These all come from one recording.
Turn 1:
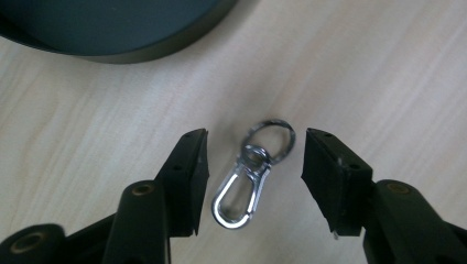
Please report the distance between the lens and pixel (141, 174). Approximately 5.2in
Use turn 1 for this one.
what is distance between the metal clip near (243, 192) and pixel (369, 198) Approximately 3.0in
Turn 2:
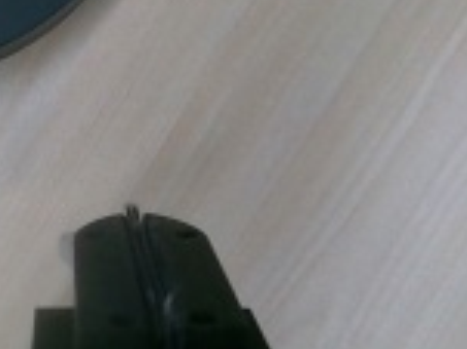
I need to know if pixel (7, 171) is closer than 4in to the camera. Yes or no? No
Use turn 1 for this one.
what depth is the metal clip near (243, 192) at Approximately 5.4in
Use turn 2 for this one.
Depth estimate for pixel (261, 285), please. Approximately 8.8in
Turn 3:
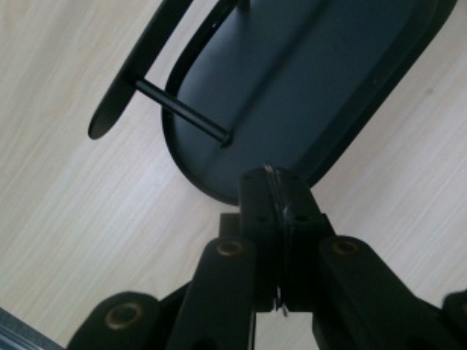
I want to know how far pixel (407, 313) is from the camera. Approximately 2.1in
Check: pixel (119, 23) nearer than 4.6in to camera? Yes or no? No
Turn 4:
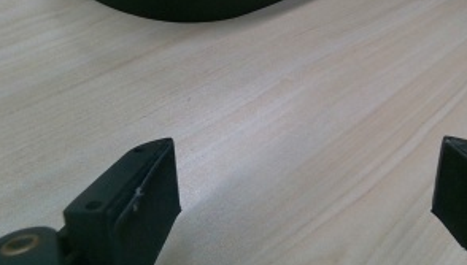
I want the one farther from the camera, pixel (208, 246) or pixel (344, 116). Pixel (344, 116)
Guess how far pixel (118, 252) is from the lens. Approximately 2.7in
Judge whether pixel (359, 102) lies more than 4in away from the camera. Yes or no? Yes
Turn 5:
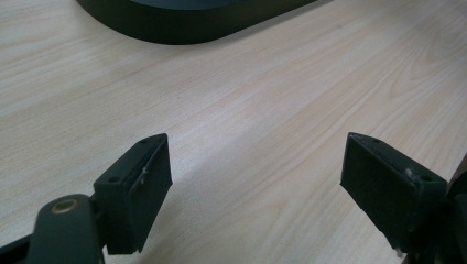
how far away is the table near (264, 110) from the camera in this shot Approximately 6.4in
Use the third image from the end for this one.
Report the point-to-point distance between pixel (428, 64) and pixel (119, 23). Approximately 10.8in
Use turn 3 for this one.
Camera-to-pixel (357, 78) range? Approximately 11.3in
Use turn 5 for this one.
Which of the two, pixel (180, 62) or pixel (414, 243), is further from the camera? Pixel (180, 62)
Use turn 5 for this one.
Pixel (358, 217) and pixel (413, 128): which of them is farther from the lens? Pixel (413, 128)
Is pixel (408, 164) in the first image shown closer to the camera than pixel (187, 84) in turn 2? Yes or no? Yes
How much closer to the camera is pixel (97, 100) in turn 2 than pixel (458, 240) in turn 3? 4.0in
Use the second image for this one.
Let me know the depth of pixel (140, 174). Approximately 8.3in
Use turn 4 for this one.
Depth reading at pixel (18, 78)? Approximately 5.8in
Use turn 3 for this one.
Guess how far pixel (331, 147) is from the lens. Approximately 11.7in
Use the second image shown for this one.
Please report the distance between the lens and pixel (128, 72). Approximately 8.2in
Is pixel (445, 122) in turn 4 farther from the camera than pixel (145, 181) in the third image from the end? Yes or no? No
